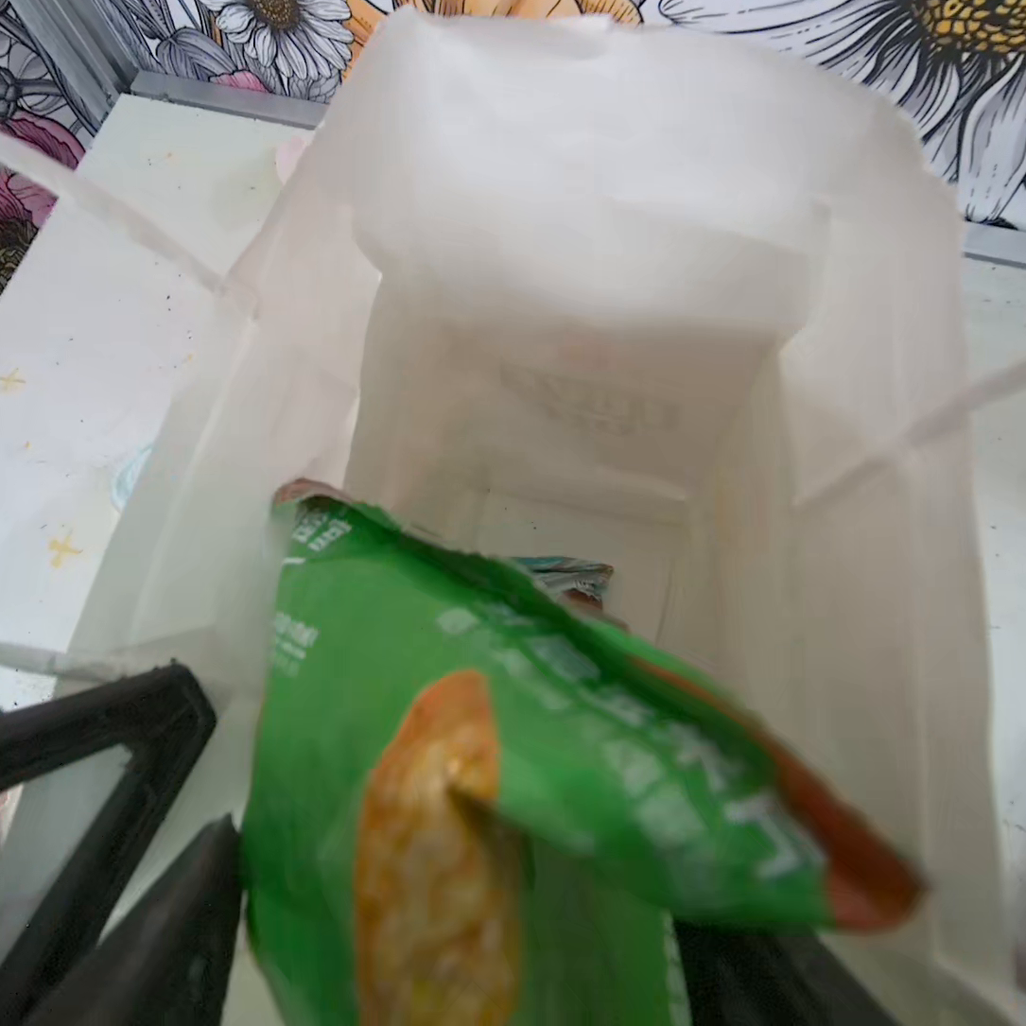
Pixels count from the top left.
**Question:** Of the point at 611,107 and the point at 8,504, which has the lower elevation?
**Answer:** The point at 8,504.

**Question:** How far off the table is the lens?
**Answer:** 359 mm.

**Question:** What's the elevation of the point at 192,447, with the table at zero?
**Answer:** 246 mm.

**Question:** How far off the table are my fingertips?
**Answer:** 255 mm.

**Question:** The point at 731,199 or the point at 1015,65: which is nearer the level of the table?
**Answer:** The point at 1015,65.

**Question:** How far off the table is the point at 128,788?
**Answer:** 242 mm.

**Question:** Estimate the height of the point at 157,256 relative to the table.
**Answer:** 0 mm.

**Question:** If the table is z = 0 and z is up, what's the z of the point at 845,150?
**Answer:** 251 mm.

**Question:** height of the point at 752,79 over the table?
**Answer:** 259 mm.

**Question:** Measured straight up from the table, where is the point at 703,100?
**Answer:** 254 mm.

